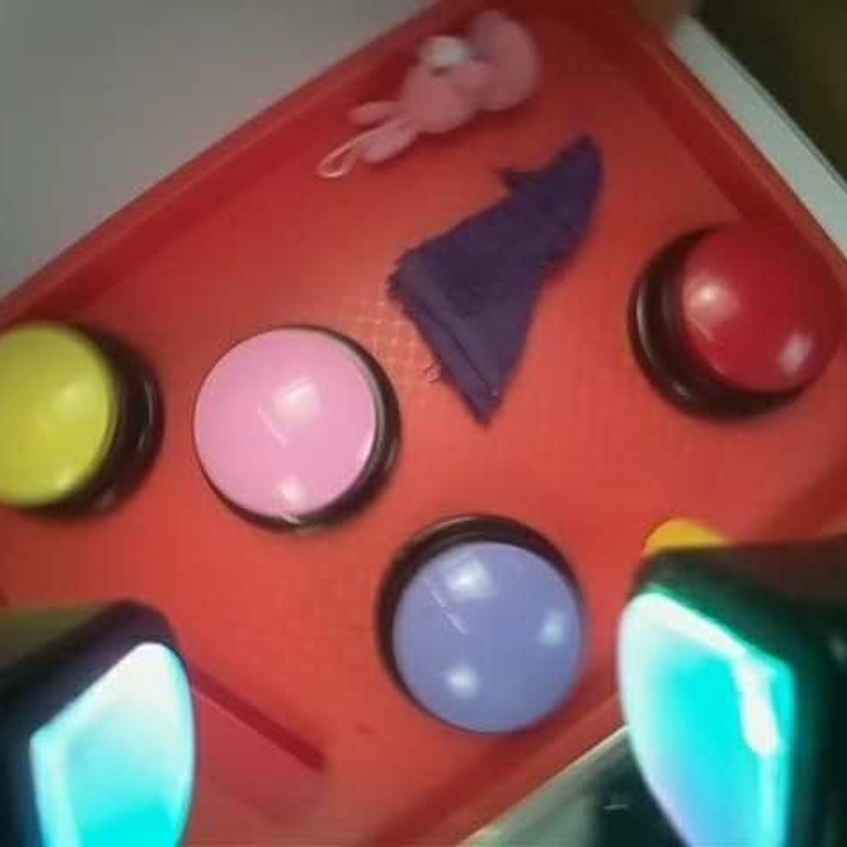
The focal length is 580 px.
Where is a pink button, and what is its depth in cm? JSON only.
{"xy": [297, 413], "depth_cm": 23.2}
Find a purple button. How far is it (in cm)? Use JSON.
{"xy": [486, 622], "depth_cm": 22.0}
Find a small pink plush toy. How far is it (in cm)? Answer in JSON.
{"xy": [486, 71], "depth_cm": 23.9}
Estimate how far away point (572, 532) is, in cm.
25.3
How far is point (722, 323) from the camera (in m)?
0.228
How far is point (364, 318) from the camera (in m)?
0.265
